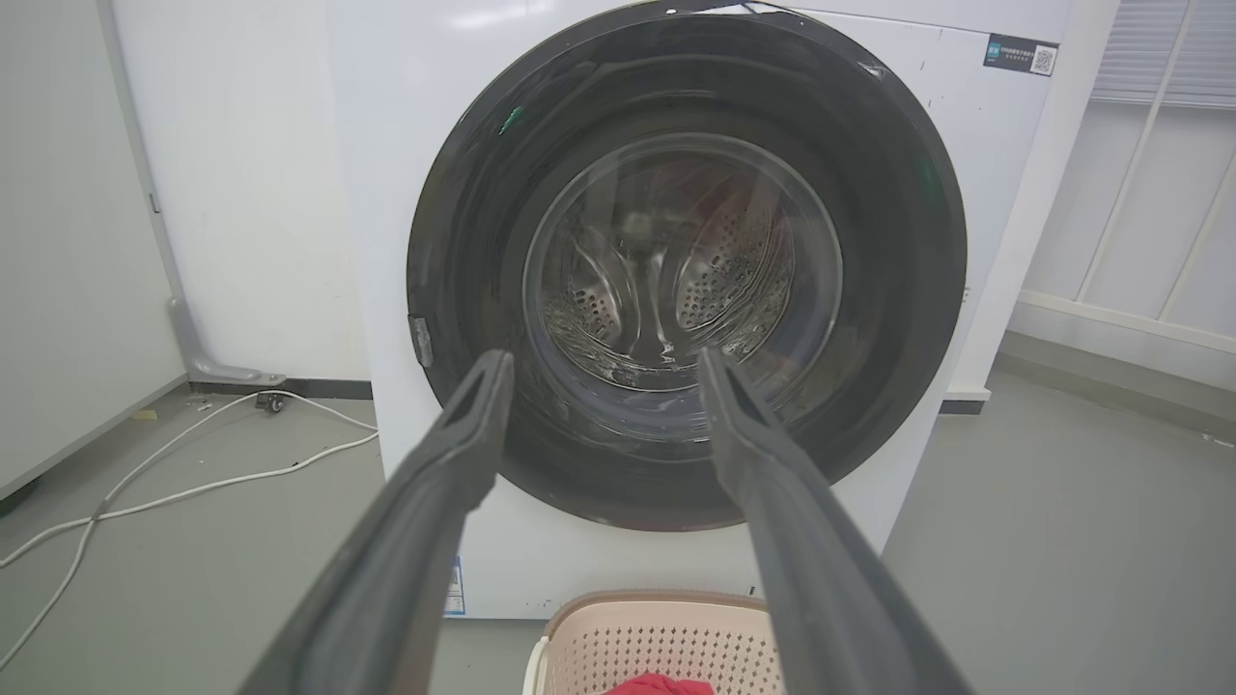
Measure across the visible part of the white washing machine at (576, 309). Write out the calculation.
Physical size ≈ 55.4 cm
Endpoints: (364, 309), (965, 309)
Apparent size = 965 - 364 = 601 px
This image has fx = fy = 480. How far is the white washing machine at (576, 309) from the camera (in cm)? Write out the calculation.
Depth = focal length × physical size / apparent size = 480 × 55.4 / 601 = 44.2 cm
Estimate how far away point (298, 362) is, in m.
1.11
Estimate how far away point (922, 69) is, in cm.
38.4
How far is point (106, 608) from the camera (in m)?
0.62
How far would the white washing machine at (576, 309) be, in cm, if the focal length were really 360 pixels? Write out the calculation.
Depth = focal length × physical size / apparent size = 360 × 55.4 / 601 = 33.2 cm
